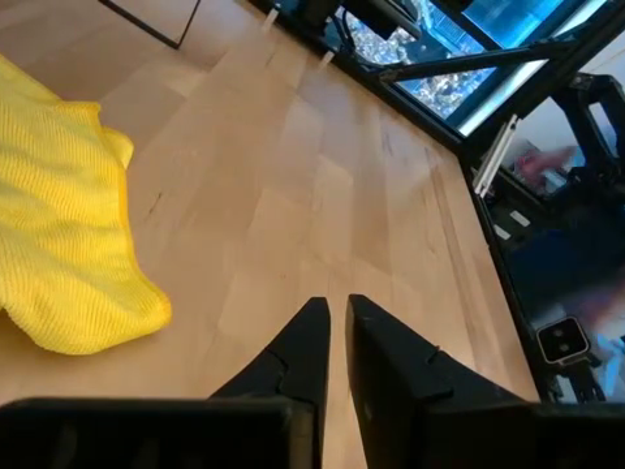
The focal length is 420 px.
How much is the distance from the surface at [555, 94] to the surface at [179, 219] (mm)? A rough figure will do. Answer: 674 mm
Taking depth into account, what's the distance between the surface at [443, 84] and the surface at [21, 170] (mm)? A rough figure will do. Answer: 741 mm
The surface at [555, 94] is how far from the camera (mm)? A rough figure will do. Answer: 700 mm
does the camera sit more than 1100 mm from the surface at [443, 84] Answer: no
